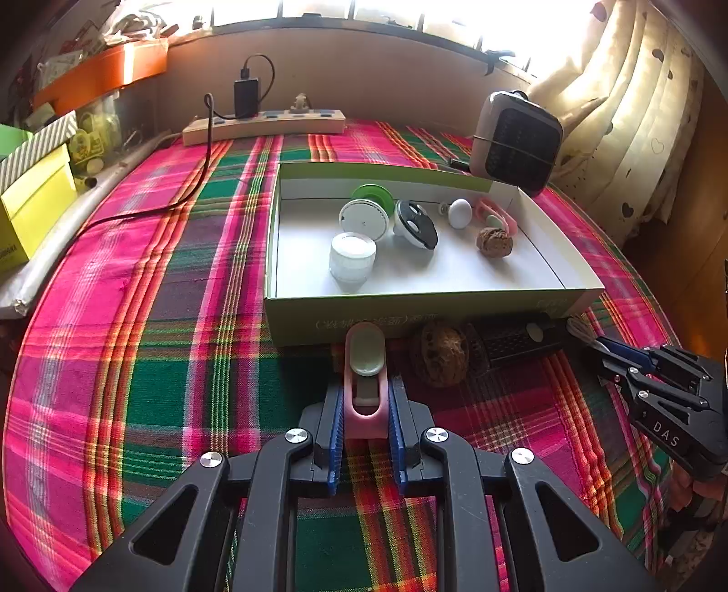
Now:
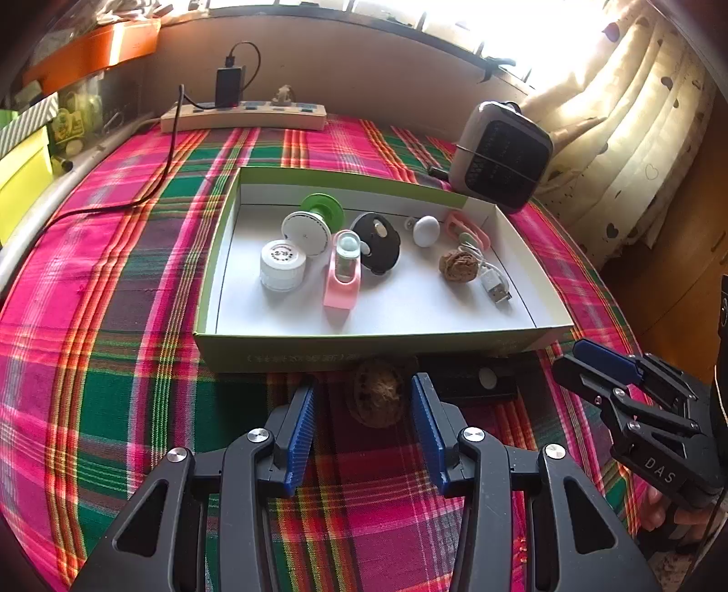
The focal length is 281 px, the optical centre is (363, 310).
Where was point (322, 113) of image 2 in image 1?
[341, 116]
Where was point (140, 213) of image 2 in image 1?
[179, 214]
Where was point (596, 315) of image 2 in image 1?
[622, 286]
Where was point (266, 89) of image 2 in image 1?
[282, 99]
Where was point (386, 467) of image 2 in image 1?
[454, 427]
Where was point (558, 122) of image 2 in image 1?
[562, 106]
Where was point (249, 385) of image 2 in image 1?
[314, 358]
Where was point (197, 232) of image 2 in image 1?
[242, 226]
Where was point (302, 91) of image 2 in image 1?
[317, 98]
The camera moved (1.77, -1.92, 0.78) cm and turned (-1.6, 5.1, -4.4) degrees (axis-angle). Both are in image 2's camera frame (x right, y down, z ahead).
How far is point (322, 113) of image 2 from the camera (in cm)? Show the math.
Same point in image 1: (341, 116)
Lens distortion: too large to triangulate
Depth by eye ≈ 32.9 cm
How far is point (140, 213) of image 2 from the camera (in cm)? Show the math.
Same point in image 1: (179, 214)
Lens distortion: too large to triangulate
Depth by eye ≈ 16.7 cm
